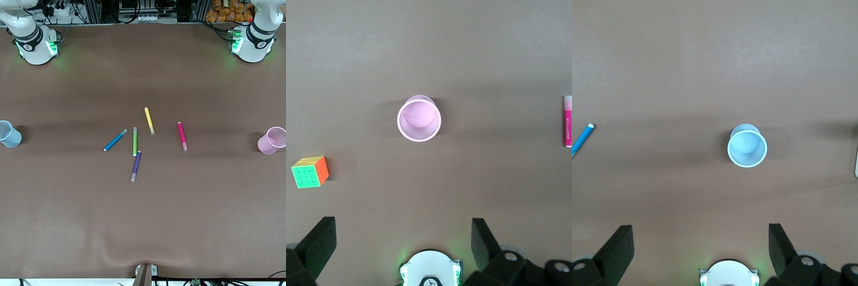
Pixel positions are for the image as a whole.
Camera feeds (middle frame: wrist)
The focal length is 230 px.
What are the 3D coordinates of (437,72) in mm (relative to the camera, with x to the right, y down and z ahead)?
(19, -164, 540)

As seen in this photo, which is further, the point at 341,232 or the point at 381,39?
the point at 341,232

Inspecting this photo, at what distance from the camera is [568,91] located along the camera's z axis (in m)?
0.564

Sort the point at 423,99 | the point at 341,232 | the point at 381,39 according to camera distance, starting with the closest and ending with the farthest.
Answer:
the point at 423,99 → the point at 381,39 → the point at 341,232

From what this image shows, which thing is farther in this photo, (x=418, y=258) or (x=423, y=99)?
(x=418, y=258)

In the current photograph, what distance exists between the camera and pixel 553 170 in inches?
24.81

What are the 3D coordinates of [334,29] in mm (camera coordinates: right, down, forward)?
(-211, -253, 504)

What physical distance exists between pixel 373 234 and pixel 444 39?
1.870ft

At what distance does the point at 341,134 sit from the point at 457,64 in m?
0.334

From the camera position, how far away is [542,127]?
0.591m

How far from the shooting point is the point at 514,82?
55.4cm

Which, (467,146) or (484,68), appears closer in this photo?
(484,68)

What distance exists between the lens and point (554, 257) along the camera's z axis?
72.6cm

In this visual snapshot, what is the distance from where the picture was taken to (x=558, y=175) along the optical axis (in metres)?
0.636

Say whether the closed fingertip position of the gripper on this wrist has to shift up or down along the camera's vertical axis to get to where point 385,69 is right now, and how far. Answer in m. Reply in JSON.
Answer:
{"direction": "up", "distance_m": 0.235}

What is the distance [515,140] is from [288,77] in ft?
1.905

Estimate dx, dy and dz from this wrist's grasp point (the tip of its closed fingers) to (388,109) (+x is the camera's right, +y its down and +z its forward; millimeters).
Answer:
(-81, -147, 402)

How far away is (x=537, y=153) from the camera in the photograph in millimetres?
613

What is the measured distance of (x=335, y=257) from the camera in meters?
0.710

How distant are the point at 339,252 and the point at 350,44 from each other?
607mm

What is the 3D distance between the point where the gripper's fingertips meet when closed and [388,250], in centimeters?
61.5

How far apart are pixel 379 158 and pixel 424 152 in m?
0.121

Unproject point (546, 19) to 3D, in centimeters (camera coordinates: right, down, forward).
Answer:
(25.4, -26.8, 51.2)

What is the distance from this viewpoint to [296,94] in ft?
1.792

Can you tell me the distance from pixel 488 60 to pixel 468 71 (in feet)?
0.162

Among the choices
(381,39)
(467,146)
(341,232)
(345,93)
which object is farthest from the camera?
(341,232)

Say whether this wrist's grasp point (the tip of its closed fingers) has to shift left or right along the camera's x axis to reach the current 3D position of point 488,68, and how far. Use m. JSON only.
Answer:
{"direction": "right", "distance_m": 0.154}
